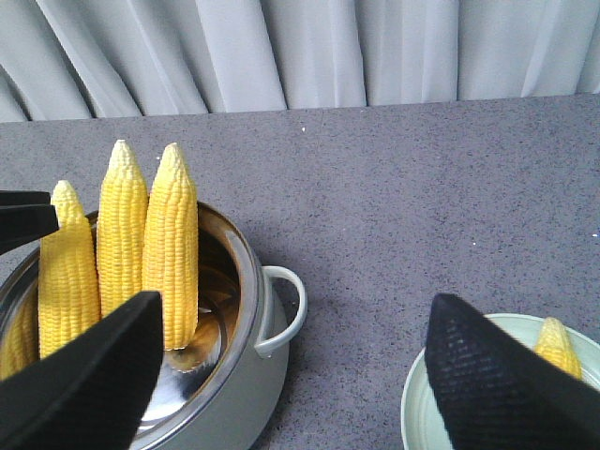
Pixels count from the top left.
### lateral offset of the pot at [217, 389] from the gripper fingers? Report lengths in inches. A rough figure will do. Format: JSON Count right as positive.
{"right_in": -2}

### What forward distance along the gripper's axis separates the fingertips from the corn at [170, 264]? Report lengths in inches. A rough figure will do. Format: JSON
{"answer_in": 10}

### What lateral offset do the fingertips have to make up to be aligned with the green plate at [424, 431]? Report lengths in inches. A rough figure will do. Format: JSON Count right as positive.
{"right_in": 4}

### Relative to where the hand is now, is the corn at [170, 264] left or right? Format: JSON
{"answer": "left"}

